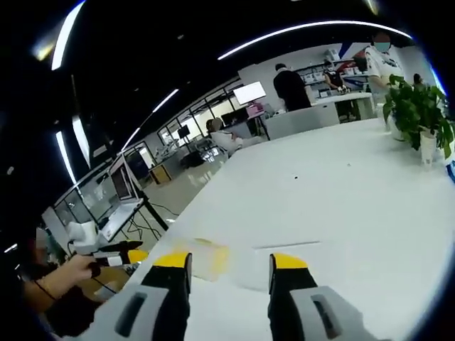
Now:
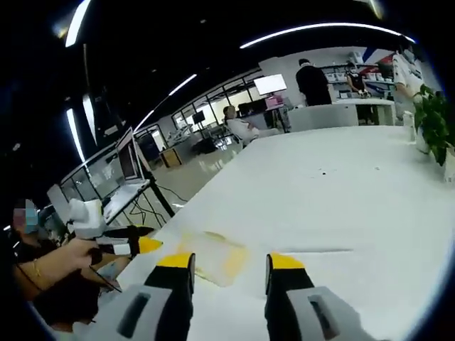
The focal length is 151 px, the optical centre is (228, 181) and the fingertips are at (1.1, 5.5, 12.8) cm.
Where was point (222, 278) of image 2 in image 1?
[210, 273]
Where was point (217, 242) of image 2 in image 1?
[204, 246]
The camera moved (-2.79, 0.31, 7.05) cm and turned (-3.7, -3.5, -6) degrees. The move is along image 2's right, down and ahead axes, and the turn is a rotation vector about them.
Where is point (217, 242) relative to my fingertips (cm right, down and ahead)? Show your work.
Match in image 1: (204, 246)
Lens distortion: too large to triangulate
Depth ≈ 32.3 cm
Right of the camera ≈ -2.7 cm
Down from the camera ≈ 14.0 cm
From the fingertips = (right, down, depth) - fingertips = (-2.7, 14.0, 32.3) - (1.1, 5.5, 12.8) = (-3.8, 8.5, 19.5) cm
If I closed now, would that point be between the fingertips? no
